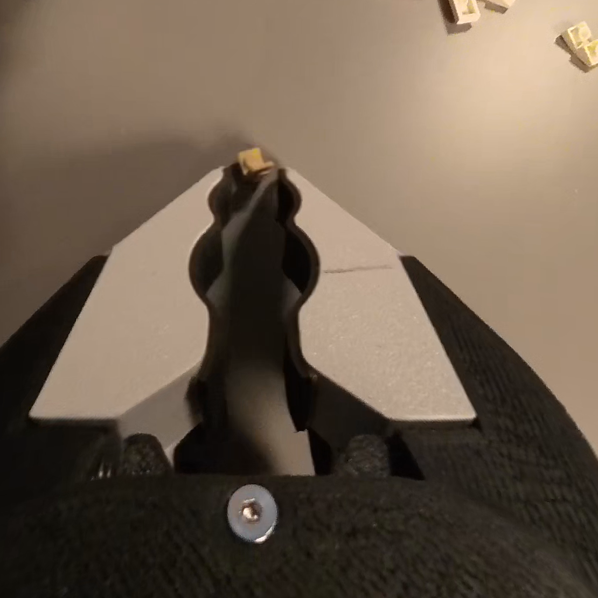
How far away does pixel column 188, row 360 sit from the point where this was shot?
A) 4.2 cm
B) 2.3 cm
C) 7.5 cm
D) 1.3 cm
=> C
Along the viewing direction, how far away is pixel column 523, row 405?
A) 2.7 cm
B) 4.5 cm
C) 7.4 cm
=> C
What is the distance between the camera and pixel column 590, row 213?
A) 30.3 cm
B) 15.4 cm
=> B
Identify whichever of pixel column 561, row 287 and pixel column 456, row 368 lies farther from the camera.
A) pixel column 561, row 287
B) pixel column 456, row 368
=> A
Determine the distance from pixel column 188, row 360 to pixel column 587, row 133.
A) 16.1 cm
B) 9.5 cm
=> A
